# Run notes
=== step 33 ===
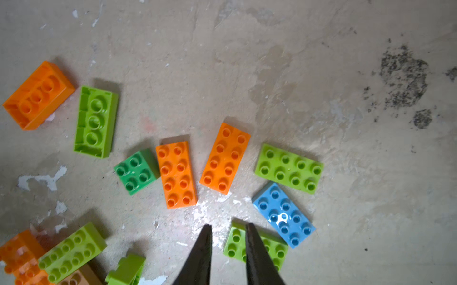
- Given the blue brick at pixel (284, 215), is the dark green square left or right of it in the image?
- left
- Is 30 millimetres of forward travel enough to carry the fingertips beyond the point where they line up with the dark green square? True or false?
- false
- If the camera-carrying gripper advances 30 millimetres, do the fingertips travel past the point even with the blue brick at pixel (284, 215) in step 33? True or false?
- false
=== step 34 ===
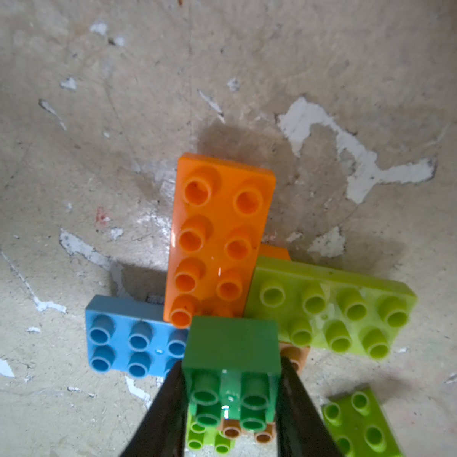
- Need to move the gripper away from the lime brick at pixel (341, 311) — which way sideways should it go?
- left
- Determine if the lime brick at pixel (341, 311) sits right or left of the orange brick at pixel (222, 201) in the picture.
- right
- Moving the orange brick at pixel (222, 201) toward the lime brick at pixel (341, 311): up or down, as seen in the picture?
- down
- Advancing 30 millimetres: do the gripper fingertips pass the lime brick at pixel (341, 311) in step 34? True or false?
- true
